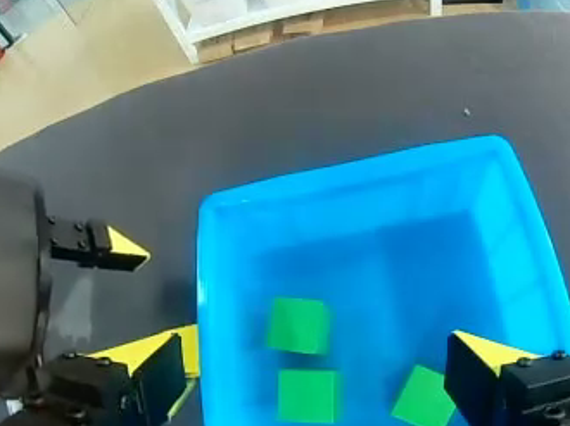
### If the image were flipped only top to bottom, which side of the green cube at [425, 404] would the stray cube at [299, 330] be on, right or left?
1. left
2. right
1. left

### Putting the stray cube at [299, 330] and the green cube at [425, 404] in a lunchbox without changing their sideways order in the image, on which side does the stray cube at [299, 330] end up: left or right?
1. left
2. right
1. left

